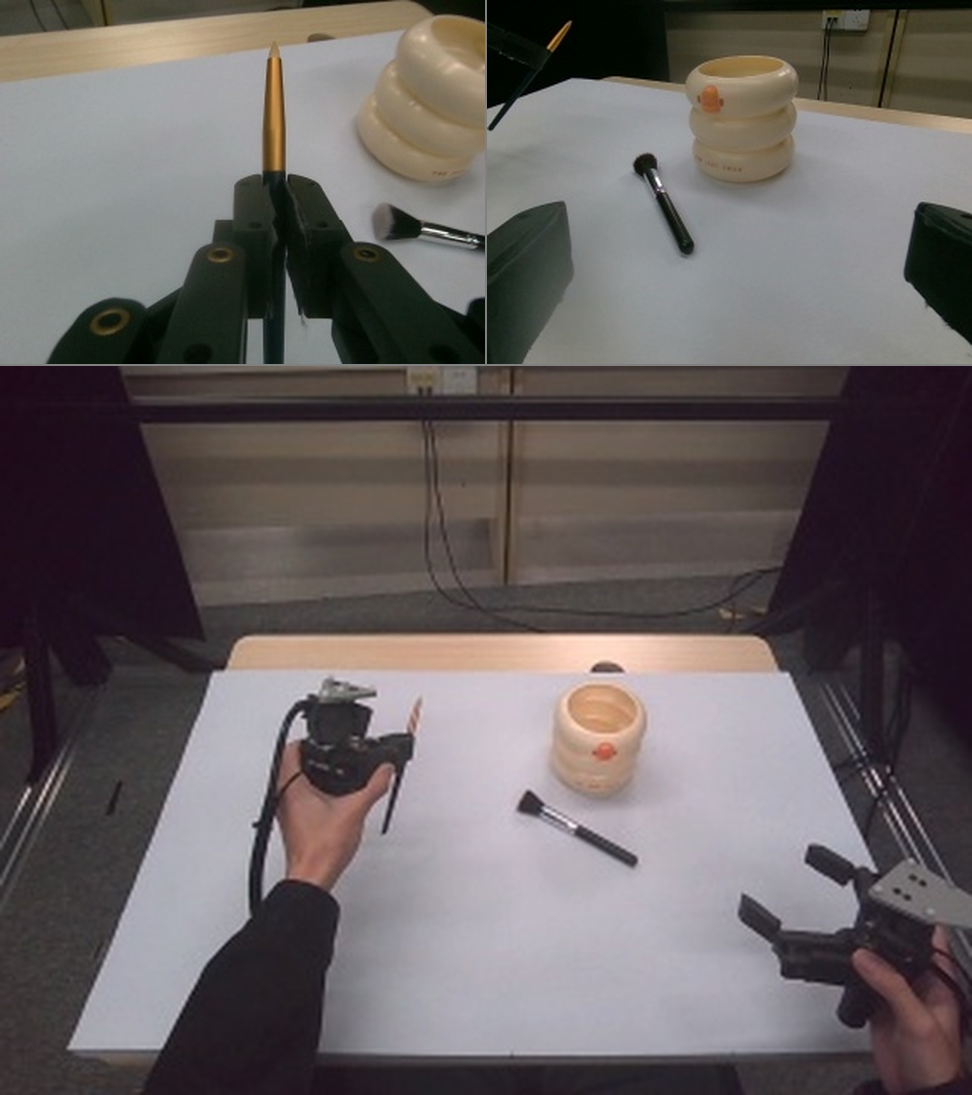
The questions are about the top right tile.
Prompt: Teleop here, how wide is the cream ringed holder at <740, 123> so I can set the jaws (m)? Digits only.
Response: 0.097

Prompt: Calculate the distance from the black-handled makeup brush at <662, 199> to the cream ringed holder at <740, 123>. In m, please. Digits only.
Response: 0.094

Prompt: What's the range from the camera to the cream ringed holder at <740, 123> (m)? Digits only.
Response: 0.294

